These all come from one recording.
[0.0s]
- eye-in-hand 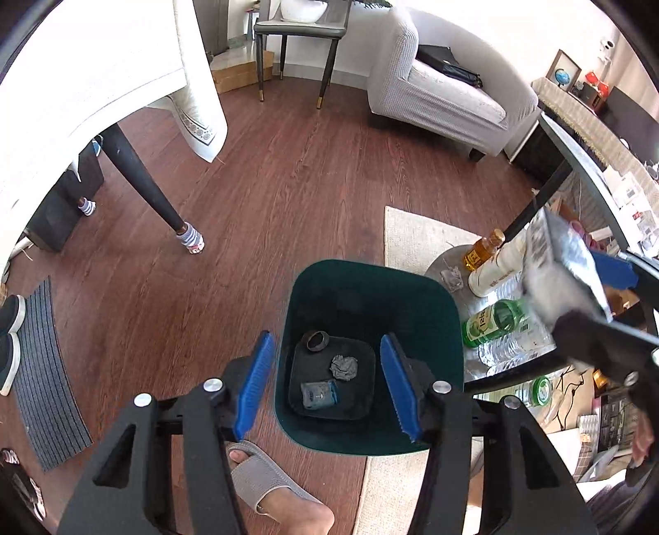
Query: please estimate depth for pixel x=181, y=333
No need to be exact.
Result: 19 inches
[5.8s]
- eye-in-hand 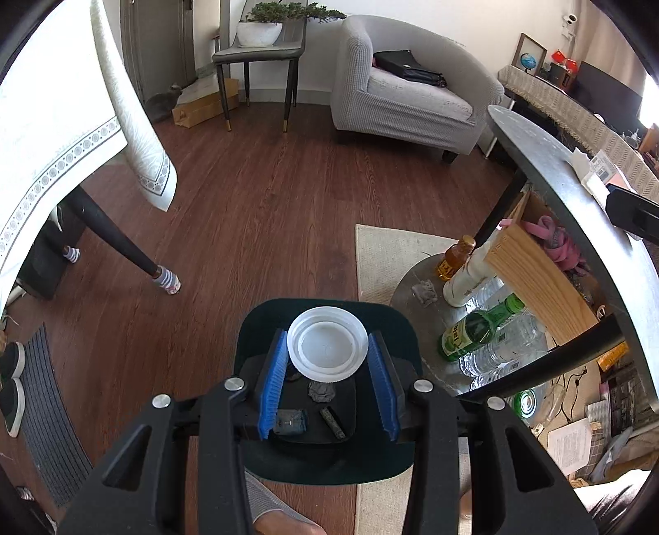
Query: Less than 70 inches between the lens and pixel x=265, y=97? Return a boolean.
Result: true
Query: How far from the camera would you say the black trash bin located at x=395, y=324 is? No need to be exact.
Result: 13 inches
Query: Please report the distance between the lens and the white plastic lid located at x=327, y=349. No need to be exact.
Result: 5 inches
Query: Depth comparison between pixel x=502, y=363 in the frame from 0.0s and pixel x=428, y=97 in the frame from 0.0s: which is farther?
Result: pixel x=428, y=97 in the frame from 0.0s
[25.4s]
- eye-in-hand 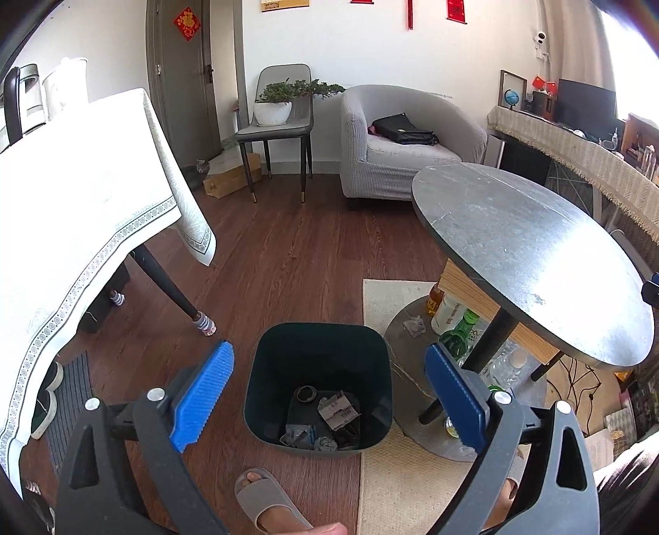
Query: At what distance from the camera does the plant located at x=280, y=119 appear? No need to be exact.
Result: 48 inches
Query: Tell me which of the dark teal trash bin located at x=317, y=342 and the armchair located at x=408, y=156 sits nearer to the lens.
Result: the dark teal trash bin
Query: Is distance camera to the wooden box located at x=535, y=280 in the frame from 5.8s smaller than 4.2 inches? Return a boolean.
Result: false
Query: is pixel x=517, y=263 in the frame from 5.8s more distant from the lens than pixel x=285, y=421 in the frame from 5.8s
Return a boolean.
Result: false
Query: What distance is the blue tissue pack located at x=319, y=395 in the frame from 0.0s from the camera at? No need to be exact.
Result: 18 inches
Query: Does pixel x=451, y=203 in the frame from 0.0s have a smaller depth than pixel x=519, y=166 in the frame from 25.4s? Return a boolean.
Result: true
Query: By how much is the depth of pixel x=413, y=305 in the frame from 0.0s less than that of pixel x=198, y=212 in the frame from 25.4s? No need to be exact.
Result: 5 inches
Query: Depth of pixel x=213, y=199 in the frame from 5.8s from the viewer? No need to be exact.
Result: 31 inches
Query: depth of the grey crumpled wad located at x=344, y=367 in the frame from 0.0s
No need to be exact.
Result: 19 inches
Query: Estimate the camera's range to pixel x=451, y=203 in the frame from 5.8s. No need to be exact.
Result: 36 inches
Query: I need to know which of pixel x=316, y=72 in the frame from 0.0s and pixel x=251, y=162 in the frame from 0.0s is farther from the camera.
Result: pixel x=316, y=72 in the frame from 0.0s
